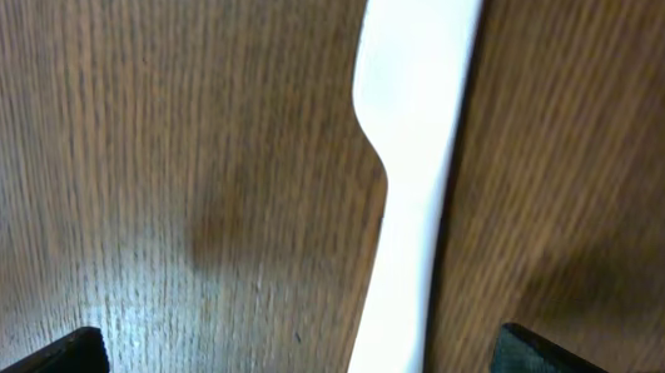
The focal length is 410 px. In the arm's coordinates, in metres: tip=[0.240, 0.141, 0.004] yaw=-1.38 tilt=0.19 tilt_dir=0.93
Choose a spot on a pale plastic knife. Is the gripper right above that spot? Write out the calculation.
Pale plastic knife: pixel (421, 13)
Going straight down, the gripper lands at: (306, 308)
Error right in the picture ≈ 0.022 m
Error up in the picture ≈ 0.073 m
Picture right, in the arm's axes = (cos(yaw), sin(yaw)) = (cos(-1.38), sin(-1.38)) = (0.190, -0.982)
Picture up, in the arm's axes = (-sin(yaw), cos(yaw)) = (0.982, 0.190)
Move = error right × picture right + error up × picture up = 0.022 × (0.190, -0.982) + 0.073 × (0.982, 0.190) = (0.076, -0.008) m
Target = tip + move = (0.240, 0.141) + (0.076, -0.008) = (0.316, 0.133) m
Distance to move = √(0.076² + (-0.008)²) = 0.076 m
Lined up (within 0.02 m)? 0.076 ≥ 0.02, so no
